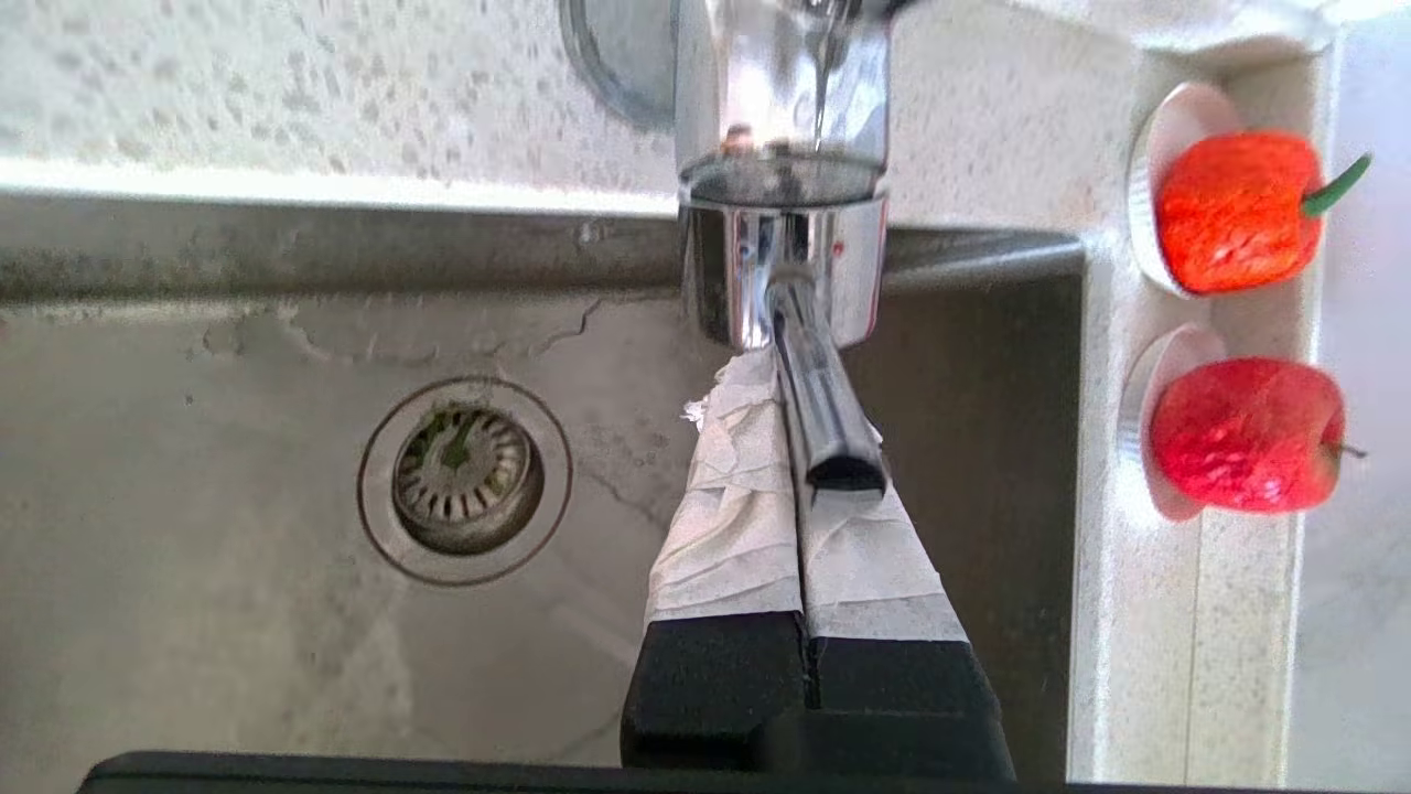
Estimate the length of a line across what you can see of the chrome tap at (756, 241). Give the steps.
Real size ≈ 4.3 cm
Opposite edges: (682, 238), (882, 247)
Size in the image = sqrt((882 - 682)^2 + (247 - 238)^2) = 200 px
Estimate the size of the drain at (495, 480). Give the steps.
Real size ≈ 11.6 cm
Opposite edges: (359, 480), (569, 480)
Size in the image = 569 - 359 = 210 px
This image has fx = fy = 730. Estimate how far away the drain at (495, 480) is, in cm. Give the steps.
Distance from the camera = focal length * real size / size in the image = 730 * 11.6 / 210 = 40.3 cm
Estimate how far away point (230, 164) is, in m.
0.16
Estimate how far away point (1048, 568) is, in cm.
38.3
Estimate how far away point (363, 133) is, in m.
0.18
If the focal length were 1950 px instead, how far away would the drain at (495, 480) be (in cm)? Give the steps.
Distance from the camera = focal length * real size / size in the image = 1950 * 11.6 / 210 = 107.7 cm
